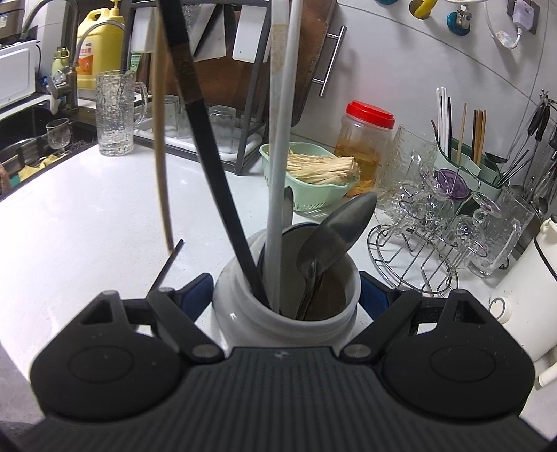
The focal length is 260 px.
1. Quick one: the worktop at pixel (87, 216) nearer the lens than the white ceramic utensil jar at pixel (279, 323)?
no
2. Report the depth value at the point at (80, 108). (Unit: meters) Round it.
0.60 meters
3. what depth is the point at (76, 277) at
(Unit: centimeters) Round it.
20 centimeters
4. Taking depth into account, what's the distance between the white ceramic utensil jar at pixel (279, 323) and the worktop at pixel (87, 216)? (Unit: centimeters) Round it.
32 centimeters
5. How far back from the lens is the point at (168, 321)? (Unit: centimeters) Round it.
6 centimeters
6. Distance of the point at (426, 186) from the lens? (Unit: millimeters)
316 millimeters
